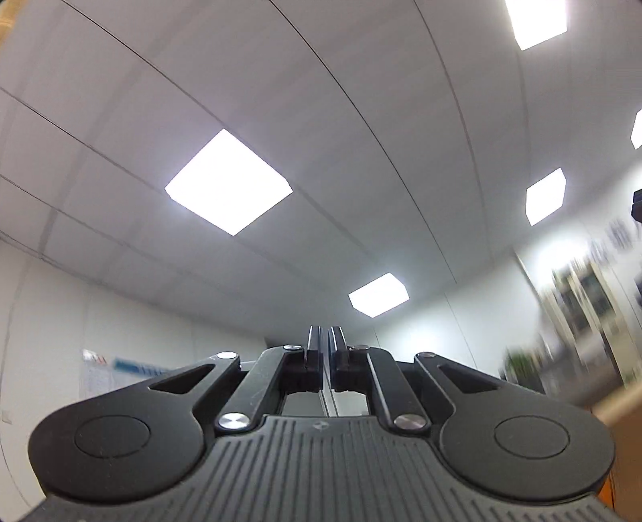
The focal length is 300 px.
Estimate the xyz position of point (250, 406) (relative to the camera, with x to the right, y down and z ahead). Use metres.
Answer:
(-0.018, 0.034, 0.066)

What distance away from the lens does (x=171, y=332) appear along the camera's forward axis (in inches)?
112.88

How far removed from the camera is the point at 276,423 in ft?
0.200

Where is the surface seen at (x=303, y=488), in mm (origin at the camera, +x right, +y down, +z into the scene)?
(-4, 40, 43)

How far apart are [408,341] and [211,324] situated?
3102 mm

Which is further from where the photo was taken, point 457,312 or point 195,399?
point 457,312

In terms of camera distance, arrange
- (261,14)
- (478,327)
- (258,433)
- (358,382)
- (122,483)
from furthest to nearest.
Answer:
1. (478,327)
2. (261,14)
3. (358,382)
4. (258,433)
5. (122,483)

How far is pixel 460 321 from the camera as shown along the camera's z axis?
438.6 cm

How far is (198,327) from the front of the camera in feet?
10.765

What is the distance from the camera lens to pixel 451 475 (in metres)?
0.044

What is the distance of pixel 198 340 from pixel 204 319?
30.8cm

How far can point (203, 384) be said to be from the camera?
0.247ft

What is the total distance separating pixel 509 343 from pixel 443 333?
3.690 feet

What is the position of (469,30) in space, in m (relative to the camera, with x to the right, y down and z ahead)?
(1.094, -1.790, 1.507)

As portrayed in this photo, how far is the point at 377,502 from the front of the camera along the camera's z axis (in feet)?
0.130

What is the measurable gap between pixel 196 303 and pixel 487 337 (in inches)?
161.76

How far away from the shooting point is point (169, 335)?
9.217 ft

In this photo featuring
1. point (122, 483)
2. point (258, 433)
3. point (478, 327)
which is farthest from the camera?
point (478, 327)

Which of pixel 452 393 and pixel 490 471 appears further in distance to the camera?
pixel 452 393

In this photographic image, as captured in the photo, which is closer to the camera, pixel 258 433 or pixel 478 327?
pixel 258 433

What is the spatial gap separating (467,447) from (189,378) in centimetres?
7.8

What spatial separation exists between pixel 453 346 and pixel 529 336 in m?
1.262

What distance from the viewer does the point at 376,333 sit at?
5104 millimetres
